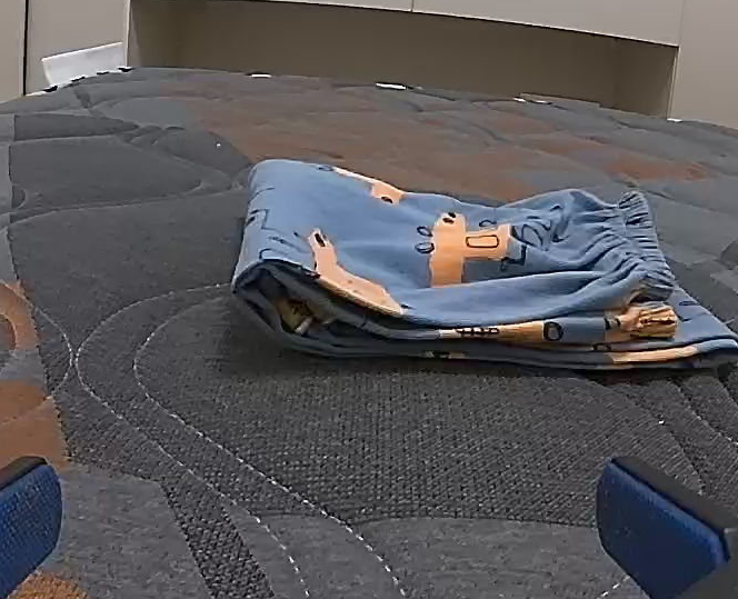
1. how far the surface at (x=725, y=287) from the surface at (x=550, y=478)
1: 11.4 in
2: 7.0 in
1
2. Estimate how far from the lens the surface at (x=628, y=173) is.
1: 4.8 in
2: 9.3 in
3: 17.9 in
4: 34.8 in
4
3. What's the distance from my viewpoint to the surface at (x=219, y=6)?
1: 159.5 in
2: 87.4 in
3: 47.9 in
2
4. Could you estimate how far the surface at (x=605, y=92) is from the camera?
1: 56.8 in
2: 89.0 in
2
5. Can you tell me whether the surface at (x=550, y=478) or the surface at (x=526, y=172) is closer to the camera?
1: the surface at (x=550, y=478)
2: the surface at (x=526, y=172)
1
